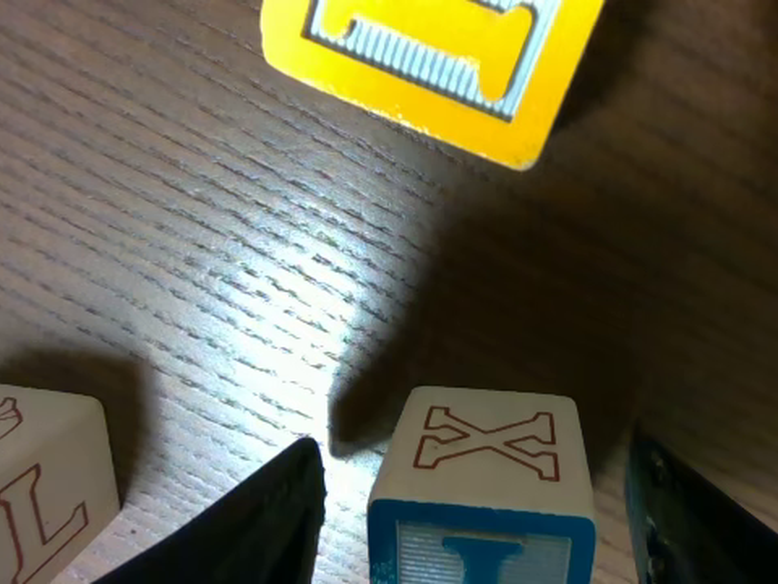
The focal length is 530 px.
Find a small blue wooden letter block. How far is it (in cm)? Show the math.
Position in the image: (482, 489)
Edges: (375, 485), (590, 485)
Apparent size = 590 - 375 = 215 px
True size ≈ 2.9 cm
Depth = focal length * true size / apparent size = 530 * 2.9 / 215 = 7.1 cm
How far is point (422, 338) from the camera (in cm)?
9.3
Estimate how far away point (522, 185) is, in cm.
8.3
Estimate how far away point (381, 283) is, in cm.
9.1
